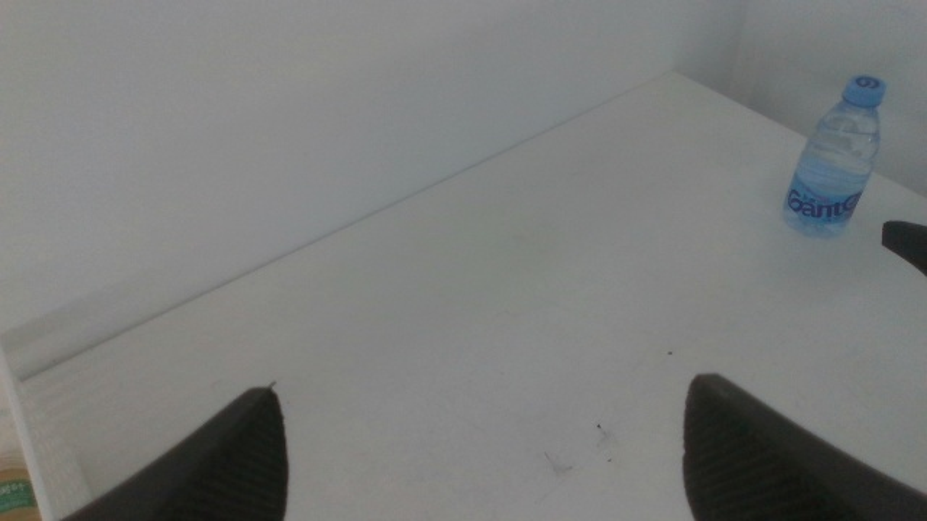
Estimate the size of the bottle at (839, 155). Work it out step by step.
Actual size ~ 16.2 cm
Edges: (806, 233), (873, 77)
Size in pixels = sqrt((873 - 806)**2 + (233 - 77)**2) = 170 px
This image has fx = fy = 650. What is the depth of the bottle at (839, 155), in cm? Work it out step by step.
Distance = focal length * actual size / size in pixels = 650 * 16.2 / 170 = 61.9 cm
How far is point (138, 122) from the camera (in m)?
0.545
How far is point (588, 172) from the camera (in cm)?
77.7
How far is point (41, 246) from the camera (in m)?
0.558
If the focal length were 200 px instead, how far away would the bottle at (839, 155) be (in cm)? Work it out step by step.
Distance = focal length * actual size / size in pixels = 200 * 16.2 / 170 = 19.1 cm
